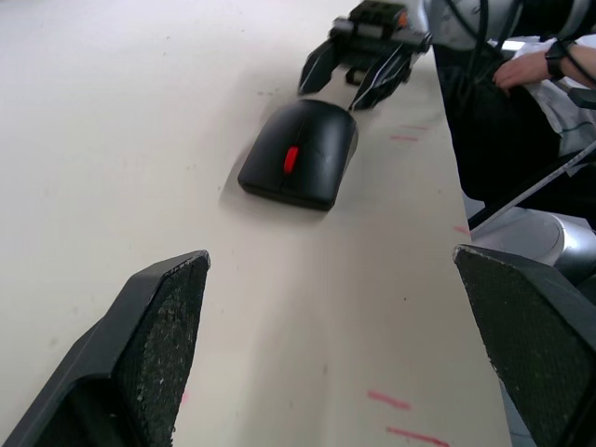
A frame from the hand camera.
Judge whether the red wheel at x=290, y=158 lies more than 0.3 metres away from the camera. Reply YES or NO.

NO

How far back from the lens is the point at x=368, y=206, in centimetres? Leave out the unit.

22.6

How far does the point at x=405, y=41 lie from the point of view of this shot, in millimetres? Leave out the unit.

275

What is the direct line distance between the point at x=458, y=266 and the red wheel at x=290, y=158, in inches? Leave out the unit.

5.2

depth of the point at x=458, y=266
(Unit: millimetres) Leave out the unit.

100

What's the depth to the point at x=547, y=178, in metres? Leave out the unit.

0.394

